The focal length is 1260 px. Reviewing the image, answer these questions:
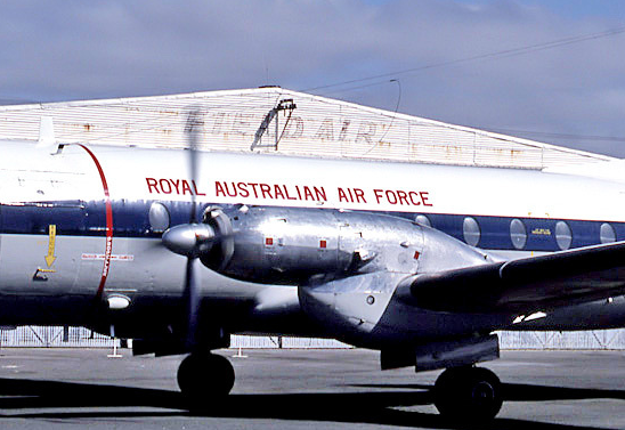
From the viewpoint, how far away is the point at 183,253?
58.8 ft

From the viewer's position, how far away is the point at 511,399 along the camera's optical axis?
77.9 ft

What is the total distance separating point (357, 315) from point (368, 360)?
2308cm

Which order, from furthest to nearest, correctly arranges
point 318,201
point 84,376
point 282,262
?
point 84,376 > point 318,201 > point 282,262

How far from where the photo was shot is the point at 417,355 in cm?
1848

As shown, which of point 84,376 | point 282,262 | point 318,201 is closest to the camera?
point 282,262

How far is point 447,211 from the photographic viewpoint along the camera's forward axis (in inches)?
875

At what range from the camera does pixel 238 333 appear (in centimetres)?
2113

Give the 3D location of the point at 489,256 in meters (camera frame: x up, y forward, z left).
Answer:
(-0.72, 21.96, -3.09)

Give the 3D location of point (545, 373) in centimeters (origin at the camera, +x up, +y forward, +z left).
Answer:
(-420, 3334, -618)

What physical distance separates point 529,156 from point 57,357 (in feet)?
101

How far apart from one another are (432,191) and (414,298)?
14.6ft

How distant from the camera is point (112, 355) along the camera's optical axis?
4187 centimetres

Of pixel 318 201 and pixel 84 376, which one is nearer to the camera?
pixel 318 201

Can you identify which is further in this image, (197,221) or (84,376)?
(84,376)

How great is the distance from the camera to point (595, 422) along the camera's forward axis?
18622 mm

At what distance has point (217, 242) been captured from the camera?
17675 mm

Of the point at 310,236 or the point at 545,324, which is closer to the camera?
the point at 310,236

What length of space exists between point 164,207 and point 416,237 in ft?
13.3

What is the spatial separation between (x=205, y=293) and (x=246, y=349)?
96.8 feet

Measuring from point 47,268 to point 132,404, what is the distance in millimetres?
3294

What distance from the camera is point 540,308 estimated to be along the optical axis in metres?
19.0

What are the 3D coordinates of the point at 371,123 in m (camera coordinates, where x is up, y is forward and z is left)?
(4.41, 61.18, -2.84)
